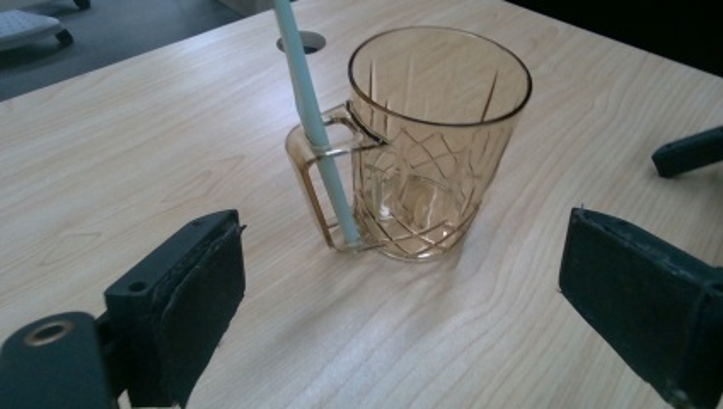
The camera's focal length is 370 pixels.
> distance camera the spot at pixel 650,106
That's 31.2 cm.
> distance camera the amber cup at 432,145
That's 14.1 cm.
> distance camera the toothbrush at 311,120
That's 13.5 cm.
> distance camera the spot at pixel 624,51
That's 37.0 cm.
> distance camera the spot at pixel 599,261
That's 8.2 cm.
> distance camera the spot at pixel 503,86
That's 17.1 cm.
